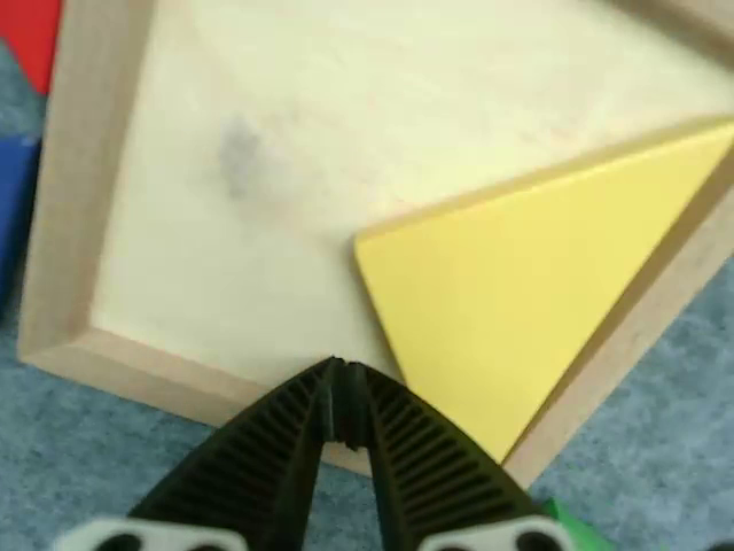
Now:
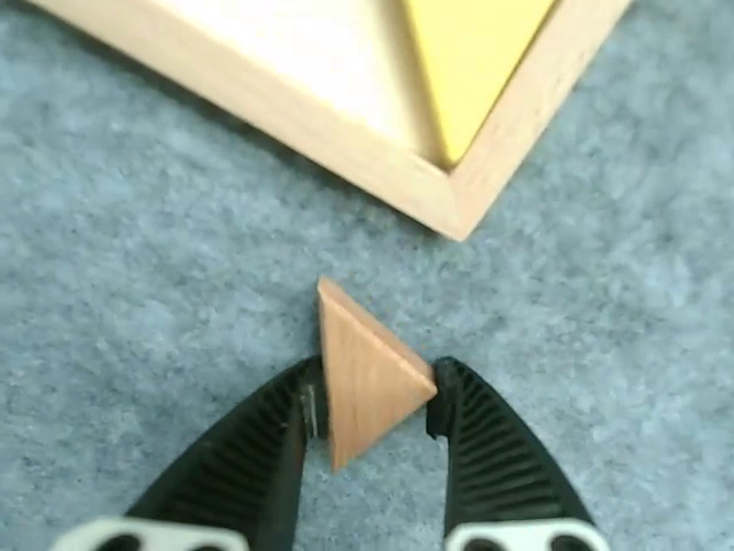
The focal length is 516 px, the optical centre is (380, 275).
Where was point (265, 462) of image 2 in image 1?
on the gripper
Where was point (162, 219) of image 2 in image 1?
hidden
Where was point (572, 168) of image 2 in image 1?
[583, 451]
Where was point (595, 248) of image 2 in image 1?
[606, 494]
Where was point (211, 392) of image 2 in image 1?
out of view
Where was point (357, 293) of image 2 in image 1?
hidden
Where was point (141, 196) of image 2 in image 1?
hidden
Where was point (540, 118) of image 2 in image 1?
[554, 451]
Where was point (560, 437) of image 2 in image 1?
out of view
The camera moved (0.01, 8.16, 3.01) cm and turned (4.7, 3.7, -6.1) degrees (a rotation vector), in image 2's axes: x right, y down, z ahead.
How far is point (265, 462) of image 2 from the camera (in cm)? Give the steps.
In image 1: it moves with the camera, so can't triangulate
Depth by eye ≈ 8.9 cm
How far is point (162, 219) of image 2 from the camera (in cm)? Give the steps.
In image 1: hidden, so can't triangulate
Depth by eye ≈ 10.5 cm
